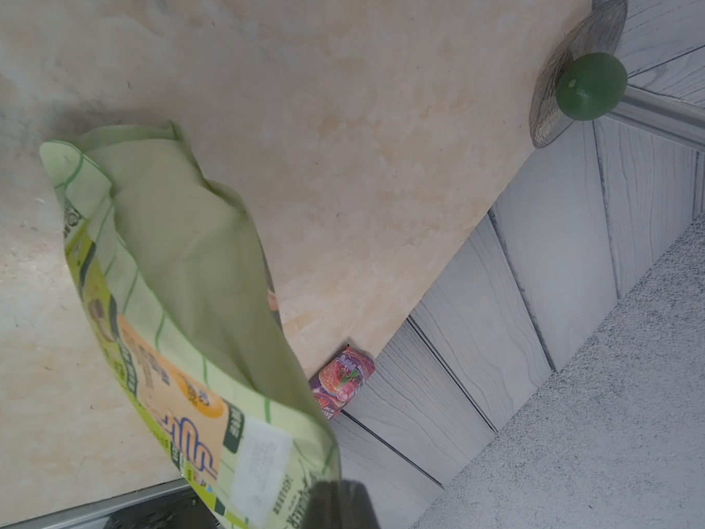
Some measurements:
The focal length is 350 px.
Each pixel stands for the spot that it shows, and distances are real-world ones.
How far is pixel 97,267 away from pixel 185,54? Use a full sentence.

The actual distance between pixel 97,267 and pixel 185,54 is close to 12.4 centimeters.

So how much further back is pixel 670,417 than pixel 97,267, then? Use a full sentence.

How much farther pixel 670,417 is than pixel 97,267 from the camera: 37.7 centimeters.

Would you say pixel 674,394 lies more than 100 centimeters from where the camera is? Answer yes or no.

No

Compared with pixel 223,142, is pixel 666,200 closer to the camera? Answer yes or no.

No

What is the distance between the camera and pixel 313,168? Use a full sentence.

From where the picture was taken, pixel 313,168 is about 29.0 centimeters away.

Give the depth of pixel 185,54 relative to the camera. Use a full sentence.

From the viewpoint of this photo, pixel 185,54 is 18.8 centimeters away.

Kindly provide the distance between pixel 313,168 and pixel 674,394. Use a full sentence.

The distance from pixel 313,168 to pixel 674,394 is 57.4 centimeters.

